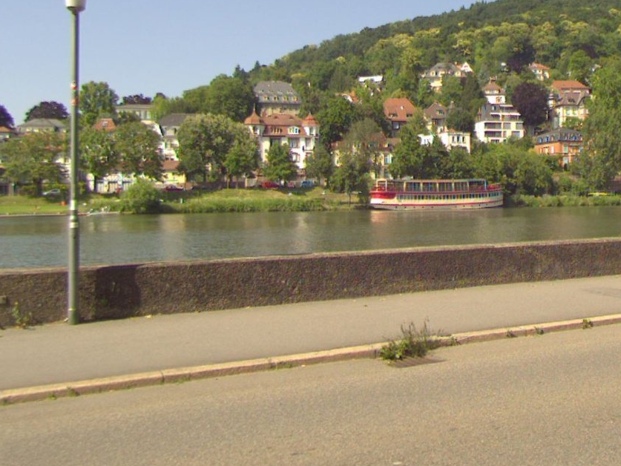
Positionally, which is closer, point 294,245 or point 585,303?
point 585,303

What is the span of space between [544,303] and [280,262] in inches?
136

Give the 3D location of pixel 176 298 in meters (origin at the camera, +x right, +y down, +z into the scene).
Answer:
(-1.59, 0.76, 9.39)

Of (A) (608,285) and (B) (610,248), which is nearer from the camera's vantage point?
(A) (608,285)

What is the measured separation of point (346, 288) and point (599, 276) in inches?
153

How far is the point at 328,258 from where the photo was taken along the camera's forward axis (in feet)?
33.1

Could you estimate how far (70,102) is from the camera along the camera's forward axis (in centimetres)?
866

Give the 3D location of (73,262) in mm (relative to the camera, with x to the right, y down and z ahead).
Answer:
(-2637, 301, 8824)

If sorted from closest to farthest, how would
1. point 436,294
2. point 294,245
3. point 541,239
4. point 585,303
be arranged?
point 585,303 < point 436,294 < point 294,245 < point 541,239

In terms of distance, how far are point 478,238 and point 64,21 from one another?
6331 mm

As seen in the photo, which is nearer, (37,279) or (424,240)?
(37,279)

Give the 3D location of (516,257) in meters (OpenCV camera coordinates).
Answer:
(3.26, 0.39, 11.32)

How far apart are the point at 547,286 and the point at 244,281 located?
162 inches

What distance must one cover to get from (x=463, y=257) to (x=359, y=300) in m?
2.38

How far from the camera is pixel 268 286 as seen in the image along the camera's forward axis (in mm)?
9767

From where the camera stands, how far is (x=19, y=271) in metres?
8.69

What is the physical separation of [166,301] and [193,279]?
16.1 inches

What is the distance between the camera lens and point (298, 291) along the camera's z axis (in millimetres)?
9897

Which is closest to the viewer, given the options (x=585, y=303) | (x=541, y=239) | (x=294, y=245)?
(x=585, y=303)

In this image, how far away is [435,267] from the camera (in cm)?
1072

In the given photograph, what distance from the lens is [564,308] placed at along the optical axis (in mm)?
8237

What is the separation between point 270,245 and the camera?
9969 mm

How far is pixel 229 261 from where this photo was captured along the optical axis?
957 centimetres
